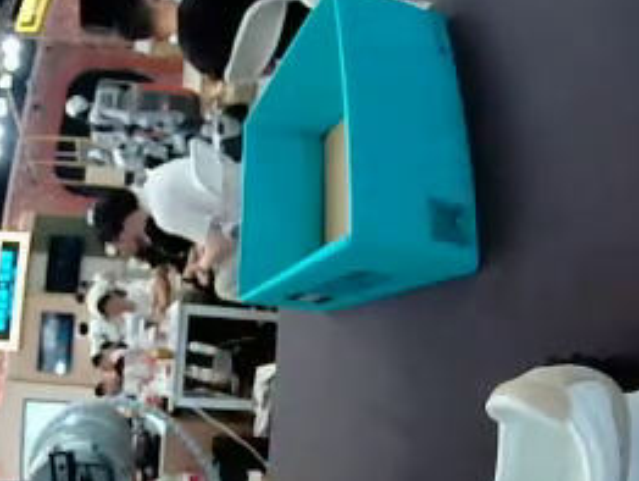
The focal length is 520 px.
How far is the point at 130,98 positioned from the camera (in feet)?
15.04

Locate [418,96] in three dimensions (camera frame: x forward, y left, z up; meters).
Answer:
(0.498, -0.103, 0.145)

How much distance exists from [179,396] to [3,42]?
5.99 metres

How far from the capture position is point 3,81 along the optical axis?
5936 millimetres

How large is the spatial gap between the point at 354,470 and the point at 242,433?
209.3 cm

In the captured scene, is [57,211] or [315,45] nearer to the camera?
[315,45]

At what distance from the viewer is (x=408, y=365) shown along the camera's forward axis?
561 millimetres

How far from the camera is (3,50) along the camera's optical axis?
579.2 centimetres

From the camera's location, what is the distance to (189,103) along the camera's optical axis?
4725mm

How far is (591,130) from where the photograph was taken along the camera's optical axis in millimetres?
363

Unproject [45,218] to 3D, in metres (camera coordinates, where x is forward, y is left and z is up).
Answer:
(6.454, 3.738, 0.449)

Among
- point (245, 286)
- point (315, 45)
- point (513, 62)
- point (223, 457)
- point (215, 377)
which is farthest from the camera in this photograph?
point (215, 377)

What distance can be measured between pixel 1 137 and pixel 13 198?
0.92 m

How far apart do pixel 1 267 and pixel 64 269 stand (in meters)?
0.93

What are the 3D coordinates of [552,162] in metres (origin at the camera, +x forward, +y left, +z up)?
(0.403, -0.198, 0.075)

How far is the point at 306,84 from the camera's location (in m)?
0.70

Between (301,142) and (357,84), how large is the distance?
39.0 centimetres

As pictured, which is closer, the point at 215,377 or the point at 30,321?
the point at 215,377

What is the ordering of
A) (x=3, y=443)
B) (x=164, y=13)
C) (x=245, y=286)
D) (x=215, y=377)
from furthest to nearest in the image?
1. (x=3, y=443)
2. (x=215, y=377)
3. (x=164, y=13)
4. (x=245, y=286)

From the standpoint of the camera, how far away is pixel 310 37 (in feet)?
1.97

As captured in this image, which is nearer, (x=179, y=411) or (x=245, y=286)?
(x=245, y=286)

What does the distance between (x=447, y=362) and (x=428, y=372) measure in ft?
0.12

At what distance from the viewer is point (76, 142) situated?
6.36 metres
